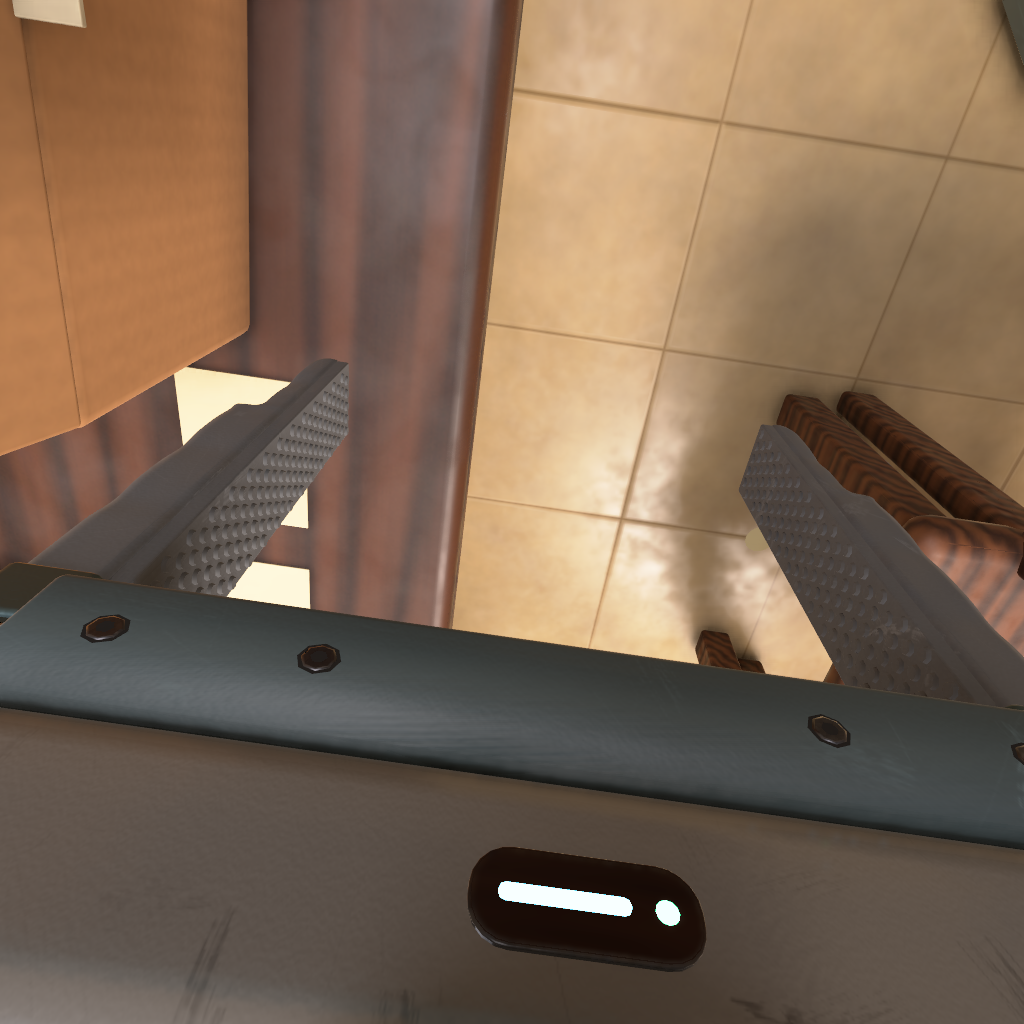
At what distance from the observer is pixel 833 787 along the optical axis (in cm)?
6.7

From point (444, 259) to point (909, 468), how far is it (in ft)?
2.656

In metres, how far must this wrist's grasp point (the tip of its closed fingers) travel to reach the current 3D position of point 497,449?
0.982

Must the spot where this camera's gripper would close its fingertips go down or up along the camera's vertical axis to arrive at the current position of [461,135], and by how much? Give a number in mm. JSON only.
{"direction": "up", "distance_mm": 139}

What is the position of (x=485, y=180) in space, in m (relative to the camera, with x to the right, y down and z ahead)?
(-0.012, -0.151, 0.294)

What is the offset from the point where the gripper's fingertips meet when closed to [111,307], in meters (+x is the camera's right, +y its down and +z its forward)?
(-0.144, -0.041, 0.006)

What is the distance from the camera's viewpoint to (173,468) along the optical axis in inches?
4.98

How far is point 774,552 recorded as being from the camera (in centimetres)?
17.6

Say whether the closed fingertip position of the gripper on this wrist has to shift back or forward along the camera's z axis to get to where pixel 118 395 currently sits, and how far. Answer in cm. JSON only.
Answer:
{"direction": "forward", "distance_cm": 2.0}

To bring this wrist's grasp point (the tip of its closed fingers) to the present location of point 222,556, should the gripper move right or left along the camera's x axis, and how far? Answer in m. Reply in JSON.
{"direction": "left", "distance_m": 0.069}

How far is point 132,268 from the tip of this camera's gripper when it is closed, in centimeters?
15.3

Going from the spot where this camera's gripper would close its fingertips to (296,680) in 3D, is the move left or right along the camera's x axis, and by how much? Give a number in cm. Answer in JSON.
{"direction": "left", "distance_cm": 3.5}

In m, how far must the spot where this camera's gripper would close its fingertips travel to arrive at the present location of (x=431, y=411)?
0.154

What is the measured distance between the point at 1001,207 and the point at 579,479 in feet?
2.477

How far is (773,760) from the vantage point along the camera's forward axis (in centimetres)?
6.9

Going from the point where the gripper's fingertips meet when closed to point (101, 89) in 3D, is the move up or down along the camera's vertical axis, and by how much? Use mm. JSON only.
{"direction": "up", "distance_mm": 97}

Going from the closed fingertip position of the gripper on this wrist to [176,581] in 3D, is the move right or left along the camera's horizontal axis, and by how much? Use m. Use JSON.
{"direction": "left", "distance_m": 0.069}

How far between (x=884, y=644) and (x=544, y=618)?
1.259m

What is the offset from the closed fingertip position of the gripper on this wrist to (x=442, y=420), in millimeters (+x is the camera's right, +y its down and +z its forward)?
(-50, -23, 143)

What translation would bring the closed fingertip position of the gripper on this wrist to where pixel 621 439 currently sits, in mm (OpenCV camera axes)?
(185, -104, 954)
